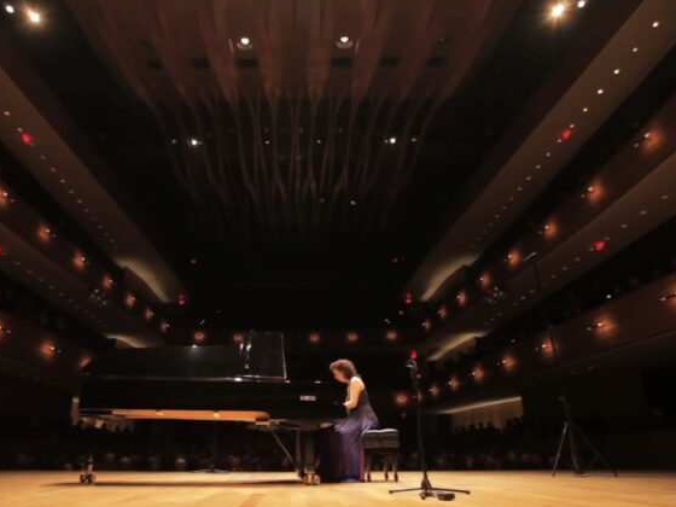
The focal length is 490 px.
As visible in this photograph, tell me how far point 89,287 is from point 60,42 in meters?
6.36

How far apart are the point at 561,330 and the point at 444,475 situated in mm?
5121

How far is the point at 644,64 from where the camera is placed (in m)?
8.47

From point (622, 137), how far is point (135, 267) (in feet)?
43.5

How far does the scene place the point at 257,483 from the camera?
5.00m

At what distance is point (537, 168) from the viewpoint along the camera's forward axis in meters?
10.9

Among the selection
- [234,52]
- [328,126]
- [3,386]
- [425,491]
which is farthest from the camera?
[3,386]

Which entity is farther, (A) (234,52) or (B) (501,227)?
(B) (501,227)

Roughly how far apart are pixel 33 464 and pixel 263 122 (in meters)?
8.69

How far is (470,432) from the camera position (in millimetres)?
12996

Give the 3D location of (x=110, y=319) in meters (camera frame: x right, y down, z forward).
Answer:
(-7.04, 2.03, 14.44)

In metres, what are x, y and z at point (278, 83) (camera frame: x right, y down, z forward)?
(-0.97, -2.69, 7.67)

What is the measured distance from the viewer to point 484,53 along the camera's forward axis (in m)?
8.49

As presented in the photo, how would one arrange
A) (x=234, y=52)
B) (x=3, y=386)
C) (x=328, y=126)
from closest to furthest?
(x=234, y=52) → (x=328, y=126) → (x=3, y=386)

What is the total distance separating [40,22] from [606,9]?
29.3 feet

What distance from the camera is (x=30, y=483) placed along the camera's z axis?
472cm

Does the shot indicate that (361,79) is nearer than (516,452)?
Yes

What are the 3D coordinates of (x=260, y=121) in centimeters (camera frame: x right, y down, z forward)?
(-155, -261, 948)

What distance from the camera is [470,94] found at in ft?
33.0

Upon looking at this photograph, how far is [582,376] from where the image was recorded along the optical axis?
13.4 metres

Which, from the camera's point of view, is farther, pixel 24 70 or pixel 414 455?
pixel 414 455

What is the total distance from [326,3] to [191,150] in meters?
4.77

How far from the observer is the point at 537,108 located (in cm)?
953
